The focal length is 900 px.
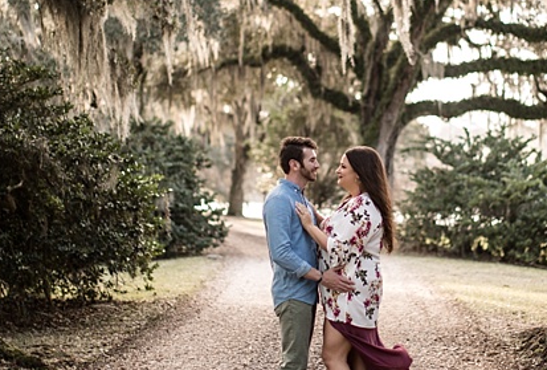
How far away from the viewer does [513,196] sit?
623 inches

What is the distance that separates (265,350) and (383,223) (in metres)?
2.87

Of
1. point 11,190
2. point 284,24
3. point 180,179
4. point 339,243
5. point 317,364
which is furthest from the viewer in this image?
point 284,24

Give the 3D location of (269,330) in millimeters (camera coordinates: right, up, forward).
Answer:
(-29, -1280, 8067)

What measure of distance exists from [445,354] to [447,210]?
33.7 ft

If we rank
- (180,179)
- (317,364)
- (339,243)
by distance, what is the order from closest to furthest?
1. (339,243)
2. (317,364)
3. (180,179)

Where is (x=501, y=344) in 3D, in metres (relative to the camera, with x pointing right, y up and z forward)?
(1.86, -1.30, 7.33)

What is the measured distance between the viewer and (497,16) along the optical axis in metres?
18.3

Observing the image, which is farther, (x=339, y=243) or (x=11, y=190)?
(x=11, y=190)

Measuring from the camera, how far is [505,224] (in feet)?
53.0

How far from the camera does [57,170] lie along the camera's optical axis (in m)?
7.91

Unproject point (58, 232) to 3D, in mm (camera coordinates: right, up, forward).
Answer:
(-1886, -415, 8171)

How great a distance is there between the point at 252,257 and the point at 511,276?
4.71m

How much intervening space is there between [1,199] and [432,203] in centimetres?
1074

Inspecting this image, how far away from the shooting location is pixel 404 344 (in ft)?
24.6

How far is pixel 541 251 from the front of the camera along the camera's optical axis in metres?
16.2

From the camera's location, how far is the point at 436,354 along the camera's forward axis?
6987 millimetres

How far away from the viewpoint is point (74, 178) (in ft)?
27.3

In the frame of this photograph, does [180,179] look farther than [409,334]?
Yes

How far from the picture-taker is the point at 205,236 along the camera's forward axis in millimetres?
16289

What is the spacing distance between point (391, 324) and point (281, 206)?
4369 mm

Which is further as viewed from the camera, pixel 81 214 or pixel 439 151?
pixel 439 151

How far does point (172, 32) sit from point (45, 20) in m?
1.60
